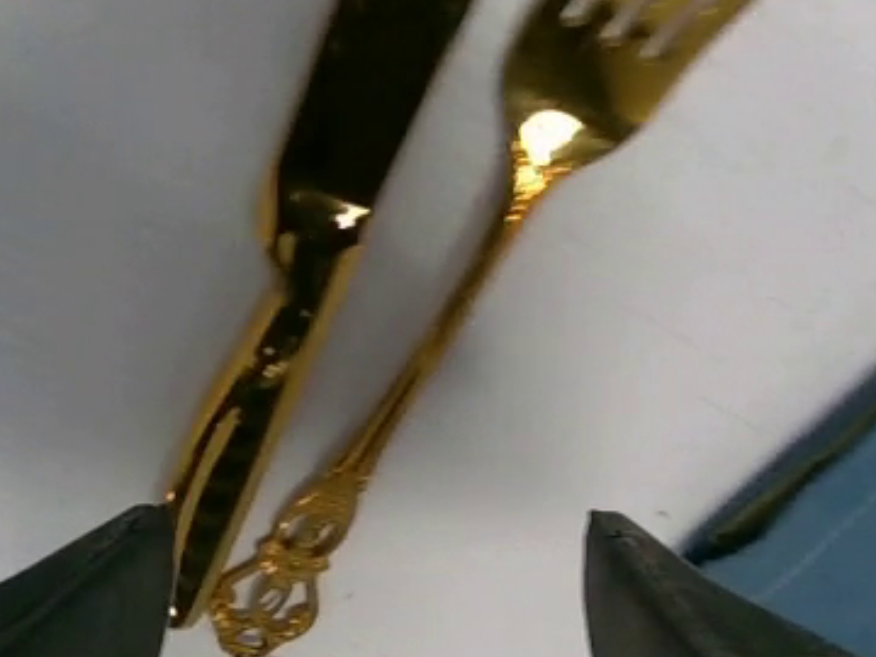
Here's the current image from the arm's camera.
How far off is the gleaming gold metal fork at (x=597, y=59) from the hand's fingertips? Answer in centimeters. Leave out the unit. 8.0
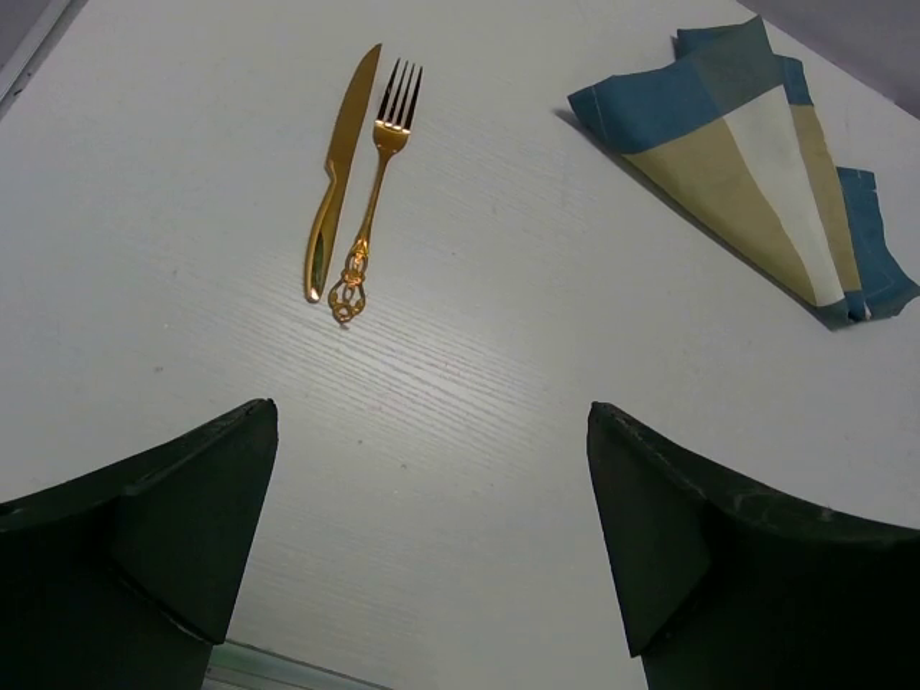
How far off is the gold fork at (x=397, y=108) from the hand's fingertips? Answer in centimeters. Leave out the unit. 35.5
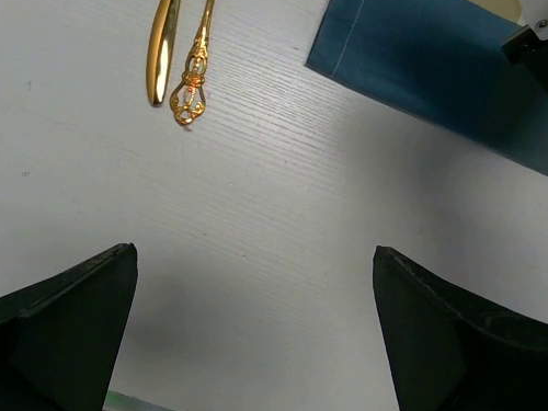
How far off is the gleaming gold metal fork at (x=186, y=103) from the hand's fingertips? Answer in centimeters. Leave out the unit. 19.8
